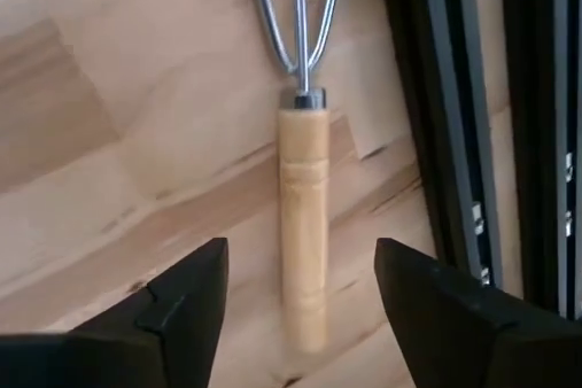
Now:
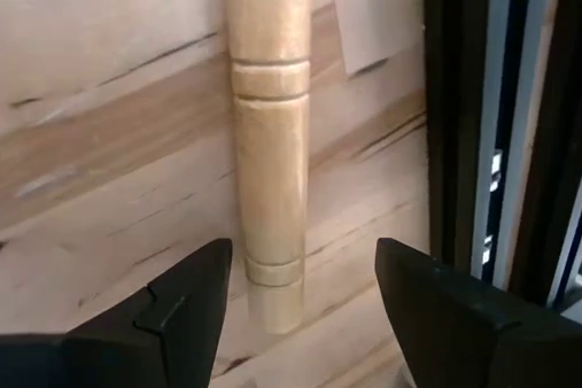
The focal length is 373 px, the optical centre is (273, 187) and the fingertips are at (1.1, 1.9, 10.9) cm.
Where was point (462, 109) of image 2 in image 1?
[442, 175]
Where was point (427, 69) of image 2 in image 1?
[416, 148]
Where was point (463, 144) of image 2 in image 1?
[447, 198]
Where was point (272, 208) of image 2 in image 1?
[303, 252]
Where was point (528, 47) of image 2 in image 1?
[481, 127]
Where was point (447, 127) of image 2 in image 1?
[436, 186]
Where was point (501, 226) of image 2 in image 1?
[493, 262]
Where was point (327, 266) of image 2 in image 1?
[357, 298]
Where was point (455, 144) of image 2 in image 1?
[443, 198]
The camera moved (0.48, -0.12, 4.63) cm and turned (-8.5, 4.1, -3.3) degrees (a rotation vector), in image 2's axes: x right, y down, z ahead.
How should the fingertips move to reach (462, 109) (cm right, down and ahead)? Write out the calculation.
Match in image 1: (442, 175)
Lens distortion: small
Corrected for the turn = (442, 175) rotated by (8.5, -4.1, 3.3) degrees = (415, 129)
Shift in x = 415 − 462 = -47 px
Pixels from centre = 415 − 273 = 142 px
Depth = (focal length × move right − pixels from centre × move ahead) ÷ shift = (373 × 0.48 − 142 × 4.63) ÷ (-47) = (179.04 − 657.46) ÷ (-47) = -478.42 ÷ (-47) = 10.2 cm
Right of the camera = (x − centre x) × depth ÷ focal length = (462 − 273) × 10.2 ÷ 373 = 5.2 cm
Down from the camera = (y − centre y) × depth ÷ focal length = (109 − 187) × 10.2 ÷ 373 = -2.1 cm
Offset = (right, down, depth) − fingertips = (5.2, -2.1, 10.2) − (1.1, 1.9, 10.9) = (4.1, -4.0, -0.7) cm
Is that point where the fingertips would close? no
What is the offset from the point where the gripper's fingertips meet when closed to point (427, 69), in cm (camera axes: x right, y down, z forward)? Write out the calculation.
Match in image 1: (416, 148)
Lens distortion: small
Corrected for the turn = (416, 148) rotated by (8.5, -4.1, 3.3) degrees = (393, 100)
Shift in x = 393 − 427 = -34 px
Pixels from centre = 393 − 273 = 120 px
Depth = (focal length × move right − pixels from centre × move ahead) ÷ shift = (373 × 0.48 − 120 × 4.63) ÷ (-34) = (179.04 − 555.6) ÷ (-34) = -376.56 ÷ (-34) = 11.1 cm
Right of the camera = (x − centre x) × depth ÷ focal length = (427 − 273) × 11.1 ÷ 373 = 4.6 cm
Down from the camera = (y − centre y) × depth ÷ focal length = (69 − 187) × 11.1 ÷ 373 = -3.5 cm
Offset = (right, down, depth) − fingertips = (4.6, -3.5, 11.1) − (1.1, 1.9, 10.9) = (3.5, -5.4, 0.2) cm
Is that point where the fingertips would close? no
